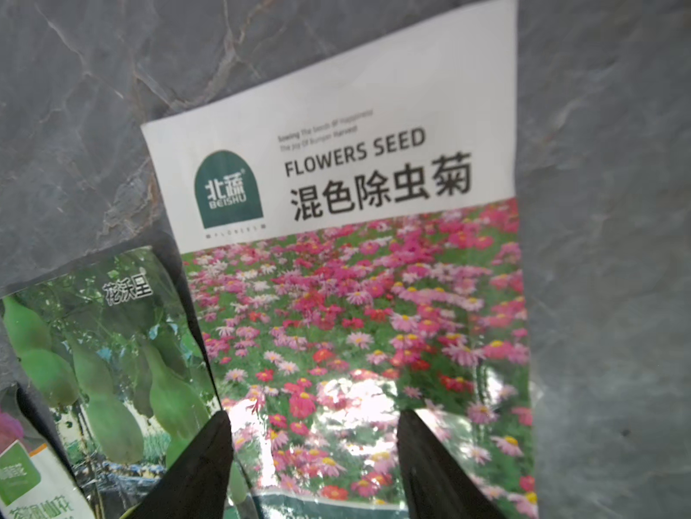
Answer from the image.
Prompt: How much greater is the camera distance to the point at <13, 226> than to the flower-field packet at <357, 293>, in inches?
Response: 1.0 inches

Prompt: the depth at the point at <136, 497>, in inches?
Response: 5.8 inches

Prompt: What depth does the camera see the point at <611, 116> at, in inches?
Response: 3.0 inches

Prompt: Please tell me the depth of the point at <292, 331> as seen from the camera. In inches, please.
Response: 4.2 inches

Prompt: how far away is the point at <385, 325> from the camera in this shot
In inches, please.
Response: 3.9 inches

Prompt: Work out how far the point at <256, 237> is from the camera's viewpoint. In inches, please.
Response: 3.9 inches

